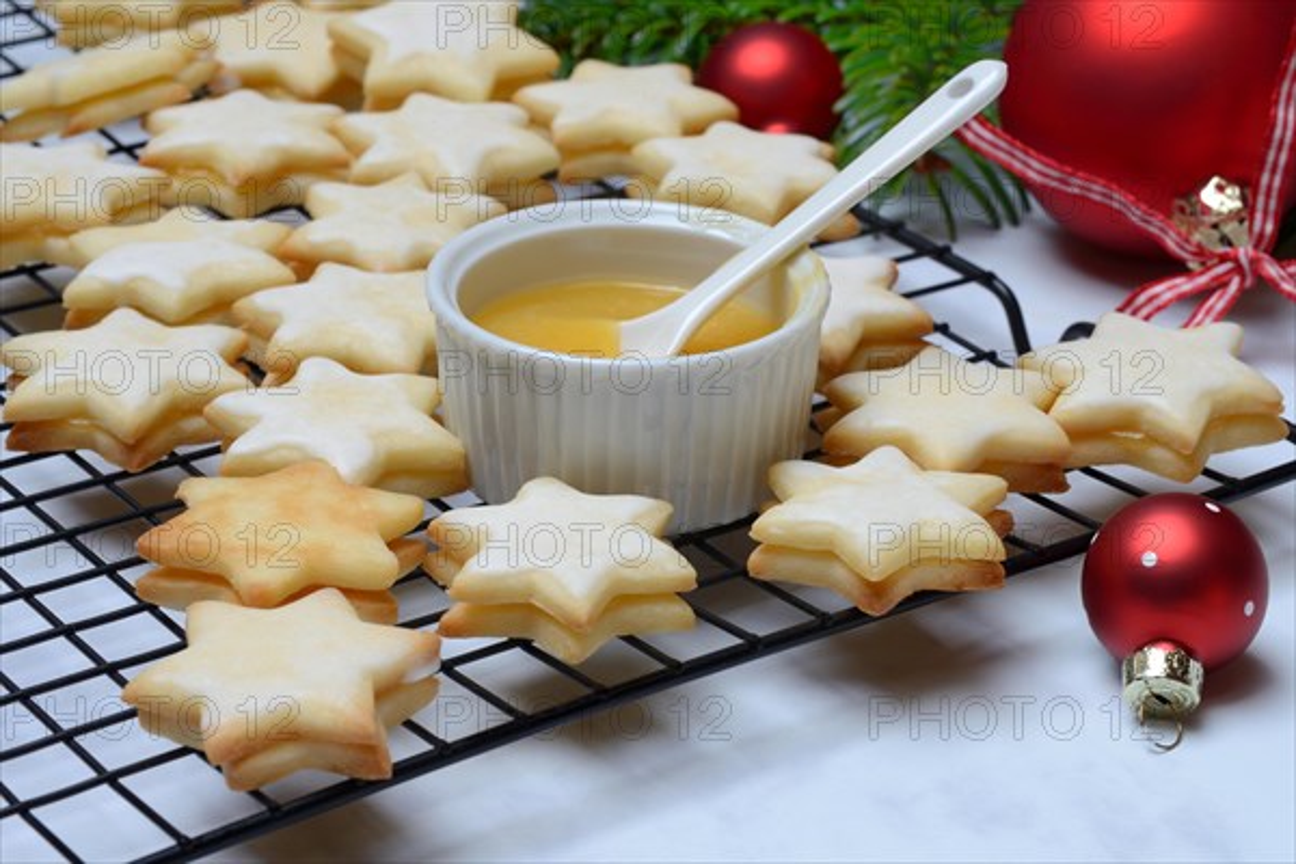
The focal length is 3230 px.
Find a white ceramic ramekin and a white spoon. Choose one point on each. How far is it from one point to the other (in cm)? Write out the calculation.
White ceramic ramekin: pixel (623, 398), depth ≈ 53.5 cm
White spoon: pixel (819, 208), depth ≈ 56.0 cm
Difference in the image plane ≈ 4.7 cm
Depth difference = 56.0 - 53.5 = 2.5 cm
Distance = √(difference in the image plane² + depth difference²) = √(4.7² + 2.5²) = 5.3 cm
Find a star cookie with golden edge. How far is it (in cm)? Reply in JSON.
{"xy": [288, 690], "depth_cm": 48.4}
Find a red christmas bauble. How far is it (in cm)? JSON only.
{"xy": [1176, 579], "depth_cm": 52.7}
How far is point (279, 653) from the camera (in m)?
0.493
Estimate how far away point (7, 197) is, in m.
0.608
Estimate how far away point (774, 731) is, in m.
0.525
